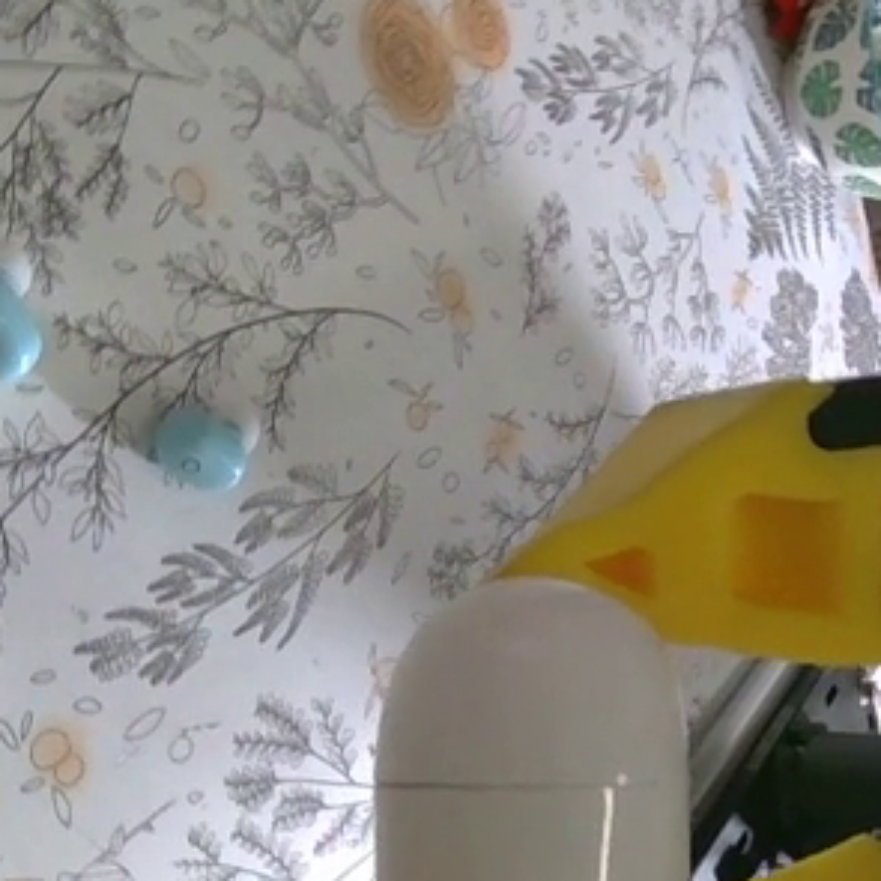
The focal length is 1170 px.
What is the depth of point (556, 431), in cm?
38.6
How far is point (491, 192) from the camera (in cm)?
36.2
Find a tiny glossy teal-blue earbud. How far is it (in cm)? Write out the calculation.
Pixel: (201, 449)
Opposite edges: (157, 434), (246, 461)
Size in the image = sqrt((246 - 157)**2 + (461 - 434)**2) = 93 px
Real size ~ 2.0 cm
Depth = focal length * real size / size in the image = 1170 * 2.0 / 93 = 25.2 cm
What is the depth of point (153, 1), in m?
0.263
